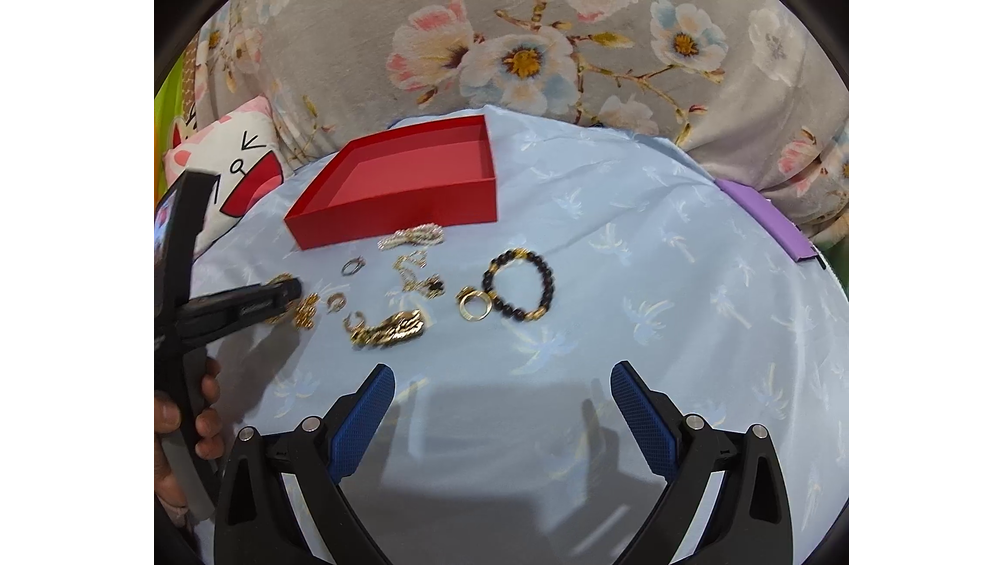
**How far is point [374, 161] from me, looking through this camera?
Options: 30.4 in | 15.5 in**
15.5 in

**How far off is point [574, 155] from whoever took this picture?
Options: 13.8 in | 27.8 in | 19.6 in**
13.8 in

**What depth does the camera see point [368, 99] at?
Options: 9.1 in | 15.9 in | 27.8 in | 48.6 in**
15.9 in

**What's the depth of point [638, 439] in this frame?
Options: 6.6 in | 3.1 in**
3.1 in

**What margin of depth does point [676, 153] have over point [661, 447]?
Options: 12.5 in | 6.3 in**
12.5 in

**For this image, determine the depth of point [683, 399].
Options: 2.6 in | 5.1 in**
5.1 in

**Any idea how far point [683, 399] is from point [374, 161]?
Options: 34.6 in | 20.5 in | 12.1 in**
20.5 in

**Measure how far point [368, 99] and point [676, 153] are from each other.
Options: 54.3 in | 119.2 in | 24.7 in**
24.7 in

